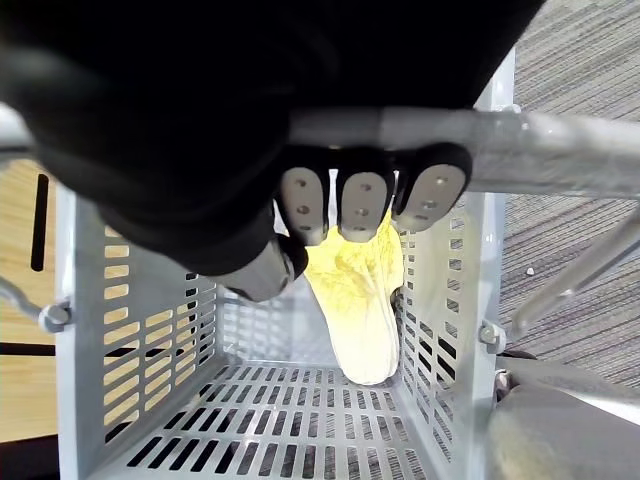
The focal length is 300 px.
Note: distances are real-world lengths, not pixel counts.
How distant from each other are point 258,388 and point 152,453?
0.100 meters

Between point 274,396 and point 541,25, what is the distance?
758 millimetres

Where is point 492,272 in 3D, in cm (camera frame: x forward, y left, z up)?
(12.6, -7.6, -0.9)

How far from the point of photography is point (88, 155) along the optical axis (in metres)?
0.046

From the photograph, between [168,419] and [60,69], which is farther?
[168,419]

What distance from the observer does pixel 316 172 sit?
0.246 feet

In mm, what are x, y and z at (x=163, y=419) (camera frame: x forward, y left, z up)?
(245, 121, -136)

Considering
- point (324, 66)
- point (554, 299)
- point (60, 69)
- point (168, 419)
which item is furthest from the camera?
point (168, 419)

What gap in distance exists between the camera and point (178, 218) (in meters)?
0.058

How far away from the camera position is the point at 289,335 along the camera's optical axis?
1.142ft

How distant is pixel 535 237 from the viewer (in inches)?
20.97

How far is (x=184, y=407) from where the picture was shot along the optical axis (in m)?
0.261

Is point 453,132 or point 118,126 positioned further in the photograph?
point 453,132

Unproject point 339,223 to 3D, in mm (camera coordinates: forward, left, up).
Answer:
(96, -9, 9)

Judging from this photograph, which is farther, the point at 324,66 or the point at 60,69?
the point at 324,66

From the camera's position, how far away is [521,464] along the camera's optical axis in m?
0.083

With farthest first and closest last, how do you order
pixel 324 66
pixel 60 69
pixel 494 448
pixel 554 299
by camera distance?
pixel 554 299 → pixel 494 448 → pixel 324 66 → pixel 60 69

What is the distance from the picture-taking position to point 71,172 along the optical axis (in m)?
0.050

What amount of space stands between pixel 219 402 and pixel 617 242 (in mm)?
287

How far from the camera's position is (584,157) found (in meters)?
0.072

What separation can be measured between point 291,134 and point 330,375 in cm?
30.2

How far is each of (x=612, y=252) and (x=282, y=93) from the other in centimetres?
14.4
